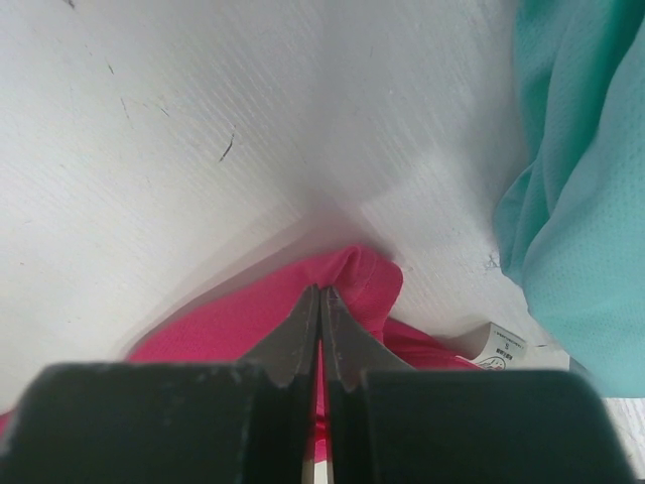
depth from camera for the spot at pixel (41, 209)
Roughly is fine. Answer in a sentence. It's 19 cm away.
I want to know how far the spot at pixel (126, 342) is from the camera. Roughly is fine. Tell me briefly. 27 cm or so.
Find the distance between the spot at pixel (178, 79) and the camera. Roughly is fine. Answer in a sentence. The spot at pixel (178, 79) sits about 13 cm away.
